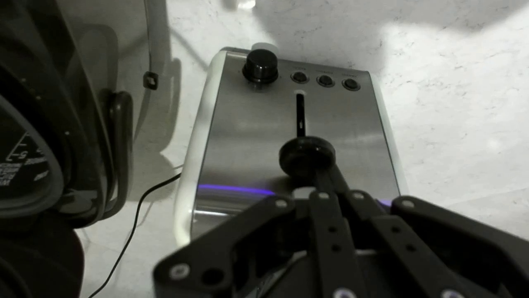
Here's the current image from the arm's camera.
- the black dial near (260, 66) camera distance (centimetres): 23.6
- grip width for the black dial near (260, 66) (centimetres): 2.7
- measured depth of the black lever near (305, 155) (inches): 6.5
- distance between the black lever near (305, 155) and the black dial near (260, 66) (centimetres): 10.1
